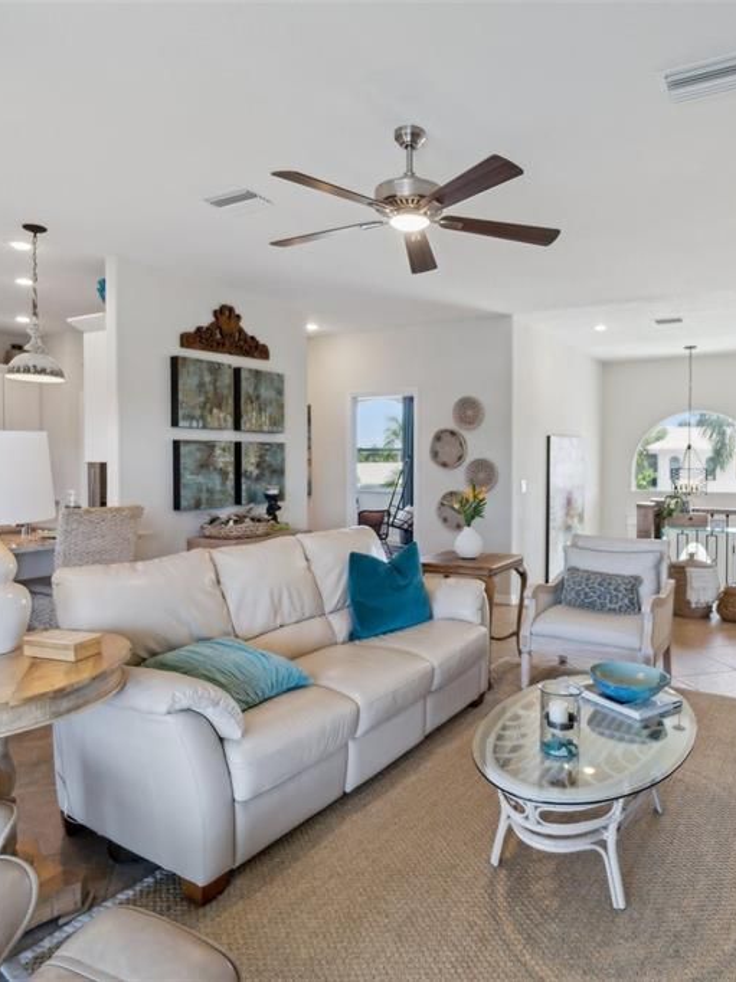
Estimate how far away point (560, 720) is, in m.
2.264
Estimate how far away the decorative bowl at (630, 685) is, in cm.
256.8
